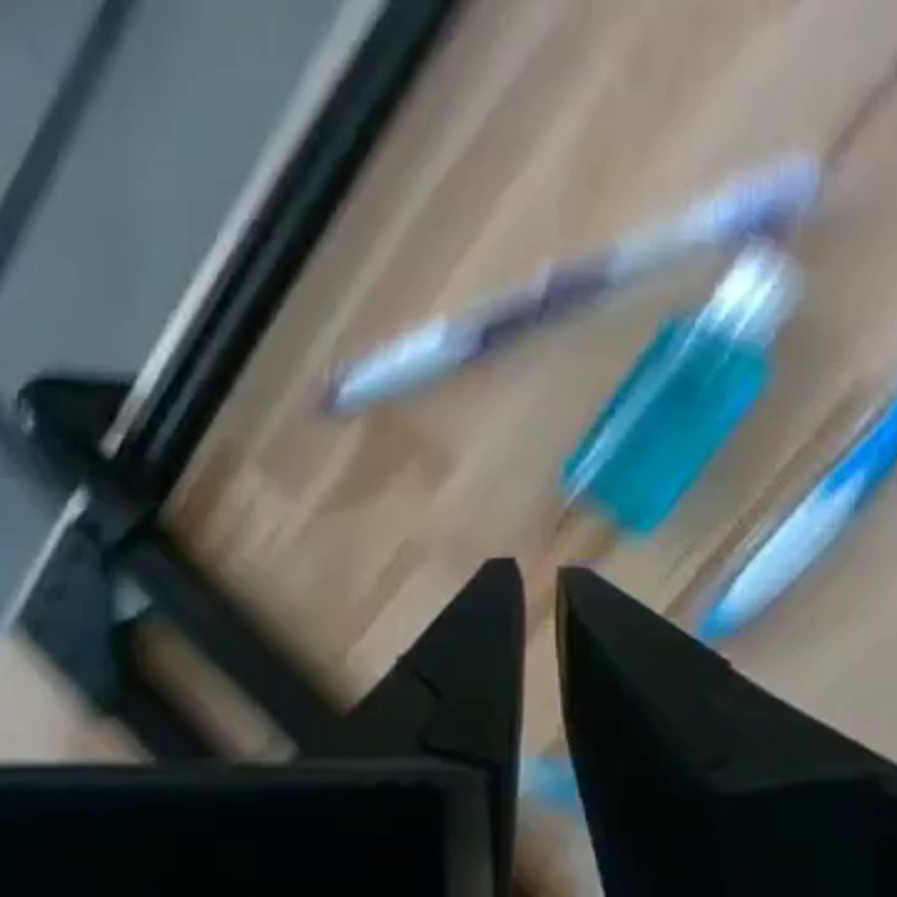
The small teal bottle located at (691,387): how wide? About 3.5 centimetres
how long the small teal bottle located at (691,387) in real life About 9.7 centimetres
